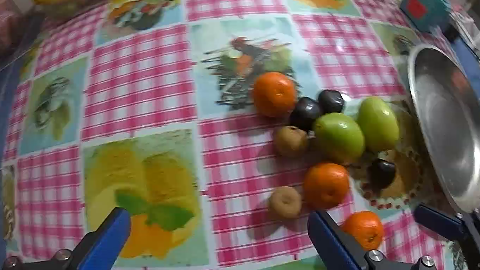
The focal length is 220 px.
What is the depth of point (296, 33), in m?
0.198
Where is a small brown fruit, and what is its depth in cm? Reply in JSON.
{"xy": [285, 202], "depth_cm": 13.6}
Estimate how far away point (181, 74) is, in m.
0.194
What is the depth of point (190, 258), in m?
0.148
